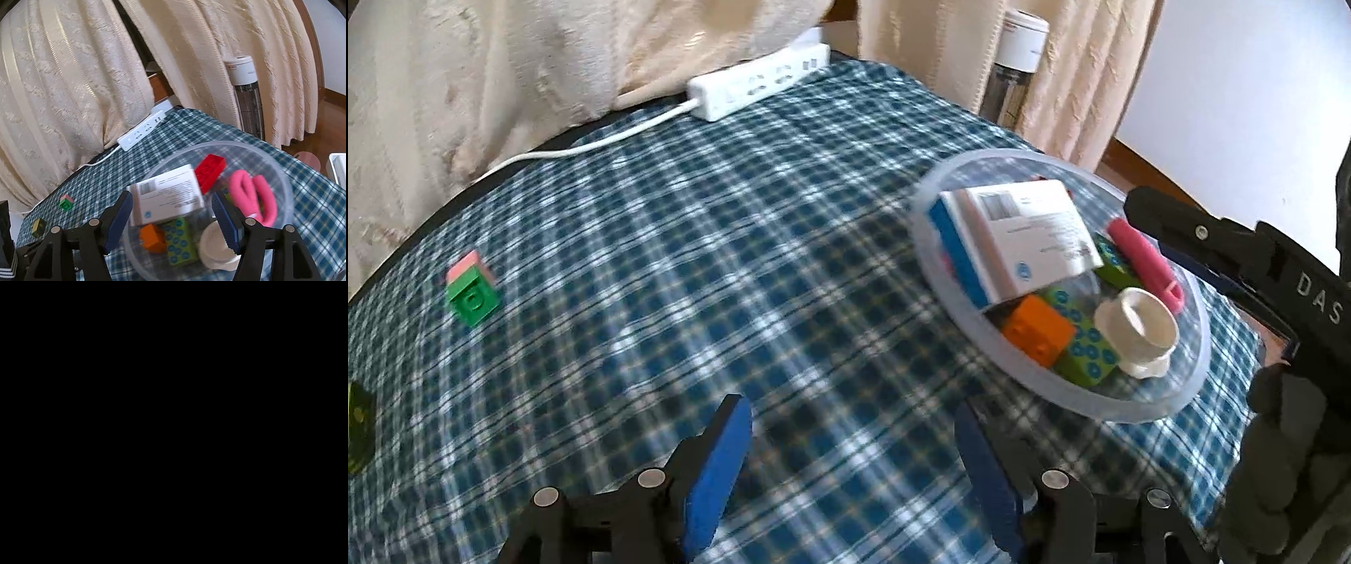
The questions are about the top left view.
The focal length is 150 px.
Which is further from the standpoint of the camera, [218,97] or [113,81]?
[218,97]

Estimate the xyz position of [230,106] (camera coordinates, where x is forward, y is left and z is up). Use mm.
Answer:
(492, -206, 126)

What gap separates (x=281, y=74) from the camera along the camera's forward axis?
0.644 meters

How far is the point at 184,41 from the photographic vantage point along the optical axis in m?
0.413

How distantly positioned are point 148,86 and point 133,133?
0.524 feet

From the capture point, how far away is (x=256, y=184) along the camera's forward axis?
0.146 meters

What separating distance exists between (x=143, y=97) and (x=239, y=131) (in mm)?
297

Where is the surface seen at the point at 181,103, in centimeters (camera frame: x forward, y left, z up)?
(55.4, -3.4, 14.4)

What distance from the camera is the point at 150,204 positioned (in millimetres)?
178

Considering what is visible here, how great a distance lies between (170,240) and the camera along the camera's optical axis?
0.484 ft

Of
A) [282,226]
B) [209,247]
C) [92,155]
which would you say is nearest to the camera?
[282,226]

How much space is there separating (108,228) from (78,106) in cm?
47.3

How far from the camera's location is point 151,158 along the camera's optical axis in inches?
13.82

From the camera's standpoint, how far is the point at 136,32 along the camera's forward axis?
42.7cm

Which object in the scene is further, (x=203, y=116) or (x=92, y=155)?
(x=92, y=155)

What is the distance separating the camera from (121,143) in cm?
44.5

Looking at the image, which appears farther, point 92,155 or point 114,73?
point 92,155

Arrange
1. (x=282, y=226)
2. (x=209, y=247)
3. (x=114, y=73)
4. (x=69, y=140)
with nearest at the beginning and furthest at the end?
(x=282, y=226) → (x=209, y=247) → (x=114, y=73) → (x=69, y=140)

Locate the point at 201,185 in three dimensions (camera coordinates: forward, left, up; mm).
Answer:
(195, -40, -63)

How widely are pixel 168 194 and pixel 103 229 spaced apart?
120mm

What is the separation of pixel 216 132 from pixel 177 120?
17.6cm

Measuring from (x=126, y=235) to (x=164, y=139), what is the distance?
0.277 meters

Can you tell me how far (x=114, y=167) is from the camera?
409mm
